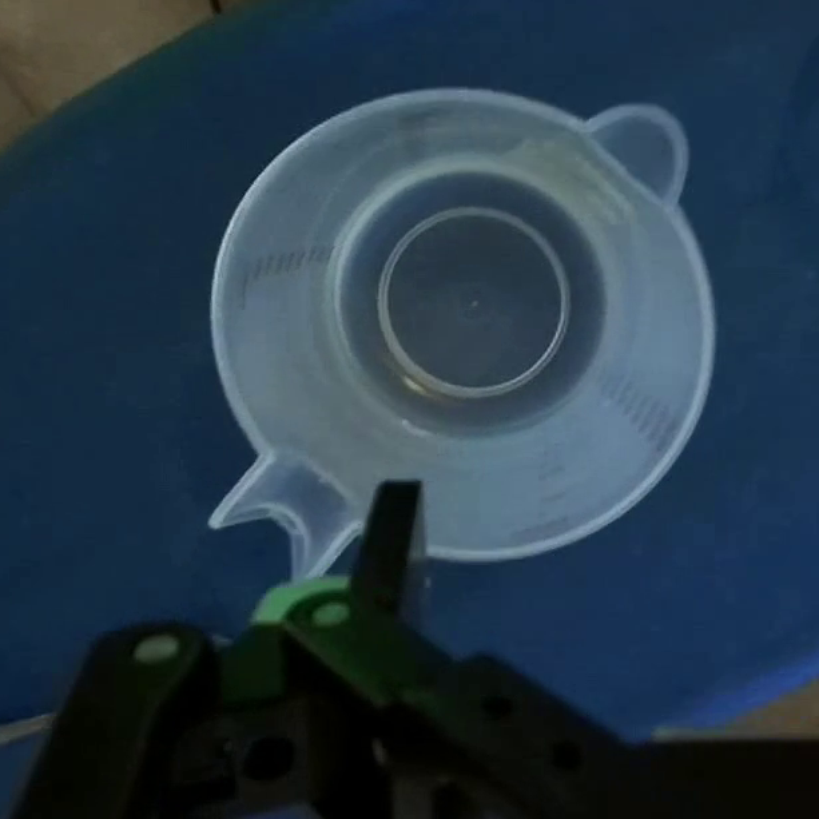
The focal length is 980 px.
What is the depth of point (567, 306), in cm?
38.3
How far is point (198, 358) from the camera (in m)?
0.386
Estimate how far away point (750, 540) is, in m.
0.407
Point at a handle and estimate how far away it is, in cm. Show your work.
Position in the image: (283, 493)
Edge pixels: (238, 482), (342, 551)
Size in the image = √((342 − 238)² + (551 − 482)²) = 125 px
True size ≈ 3.7 cm
Depth = focal length × true size ÷ size in the image = 980 × 3.7 ÷ 125 = 29.0 cm
